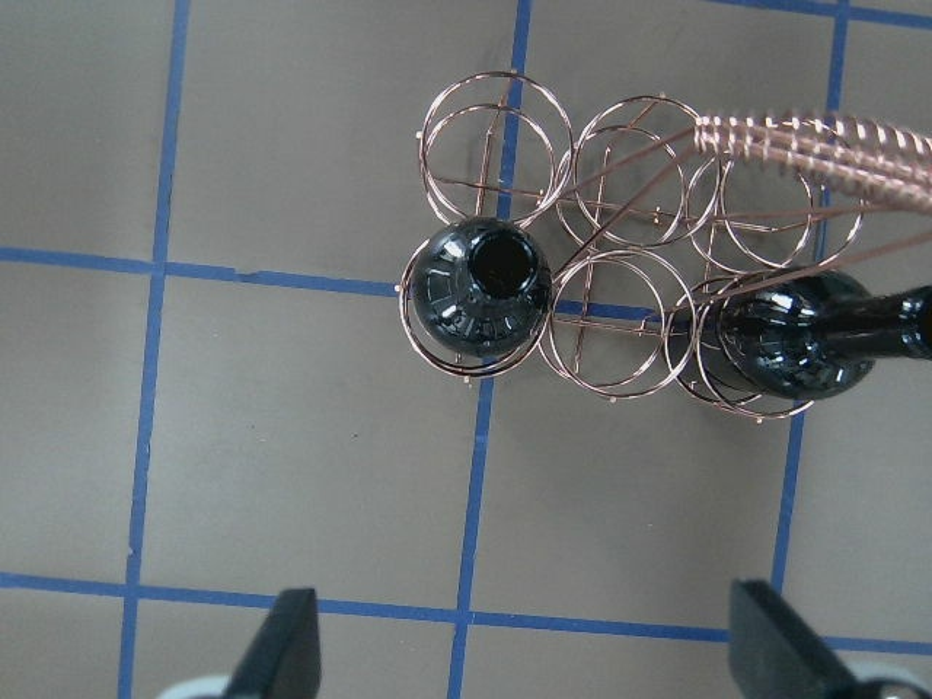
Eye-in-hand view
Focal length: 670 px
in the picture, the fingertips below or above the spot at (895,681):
above
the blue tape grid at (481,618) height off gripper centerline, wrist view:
0.175 metres down
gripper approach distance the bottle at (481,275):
0.089 metres
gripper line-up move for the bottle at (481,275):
0.008 metres left and 0.077 metres up
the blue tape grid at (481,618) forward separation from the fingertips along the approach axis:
0.332 metres
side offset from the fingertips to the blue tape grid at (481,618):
0.004 metres left
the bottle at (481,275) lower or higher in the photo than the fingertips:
higher
